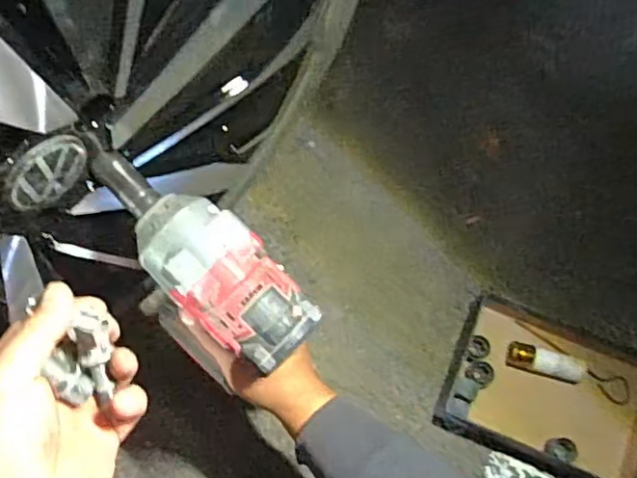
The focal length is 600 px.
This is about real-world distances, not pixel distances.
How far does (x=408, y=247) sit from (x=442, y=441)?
9.44 inches

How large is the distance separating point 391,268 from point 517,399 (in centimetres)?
21.5

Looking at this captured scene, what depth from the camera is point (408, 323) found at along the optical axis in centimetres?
75.4

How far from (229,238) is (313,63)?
211mm

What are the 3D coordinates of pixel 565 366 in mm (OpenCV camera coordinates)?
(270, 144, 698)

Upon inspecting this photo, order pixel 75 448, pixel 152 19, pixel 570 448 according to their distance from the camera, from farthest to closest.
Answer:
pixel 570 448 > pixel 152 19 > pixel 75 448

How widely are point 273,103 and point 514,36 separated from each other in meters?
0.399

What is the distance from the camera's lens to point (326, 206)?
0.802 metres

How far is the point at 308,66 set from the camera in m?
0.550

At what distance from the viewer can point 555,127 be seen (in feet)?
2.716

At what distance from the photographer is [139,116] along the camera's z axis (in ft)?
1.380

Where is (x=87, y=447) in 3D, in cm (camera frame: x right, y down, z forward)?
(-12.8, 11.5, 31.6)

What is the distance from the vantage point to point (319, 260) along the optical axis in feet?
2.511

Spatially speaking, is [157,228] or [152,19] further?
[157,228]

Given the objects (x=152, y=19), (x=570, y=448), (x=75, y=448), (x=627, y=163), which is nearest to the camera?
(x=75, y=448)

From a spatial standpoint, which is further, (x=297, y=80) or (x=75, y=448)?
(x=297, y=80)

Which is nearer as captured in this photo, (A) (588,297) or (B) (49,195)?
(B) (49,195)

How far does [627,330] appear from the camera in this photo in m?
0.803

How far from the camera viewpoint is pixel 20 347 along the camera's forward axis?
11.33 inches

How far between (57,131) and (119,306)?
13.13 inches

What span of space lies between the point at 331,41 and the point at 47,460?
409 millimetres

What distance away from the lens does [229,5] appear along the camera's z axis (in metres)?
0.386

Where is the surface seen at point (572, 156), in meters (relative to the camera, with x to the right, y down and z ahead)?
(0.322, -0.104, 0.825)
